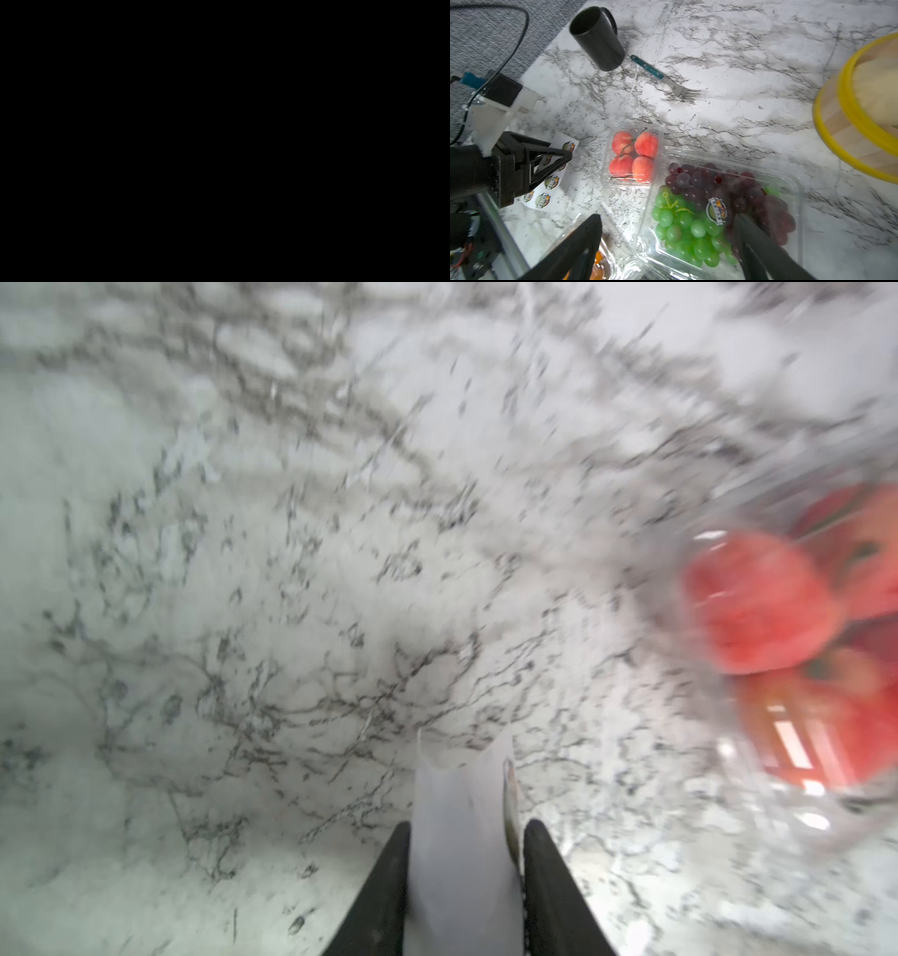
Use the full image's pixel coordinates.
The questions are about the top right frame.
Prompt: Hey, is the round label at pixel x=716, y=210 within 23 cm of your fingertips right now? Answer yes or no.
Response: yes

